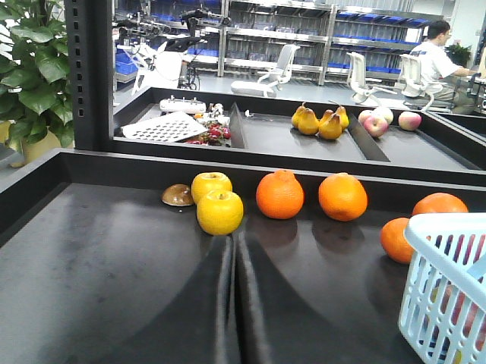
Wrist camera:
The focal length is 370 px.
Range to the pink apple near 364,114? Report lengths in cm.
148.3
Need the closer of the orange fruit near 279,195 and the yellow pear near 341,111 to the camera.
orange fruit
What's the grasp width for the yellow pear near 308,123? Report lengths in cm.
6.7
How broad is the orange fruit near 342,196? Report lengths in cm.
9.0
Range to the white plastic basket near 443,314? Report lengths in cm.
40.5
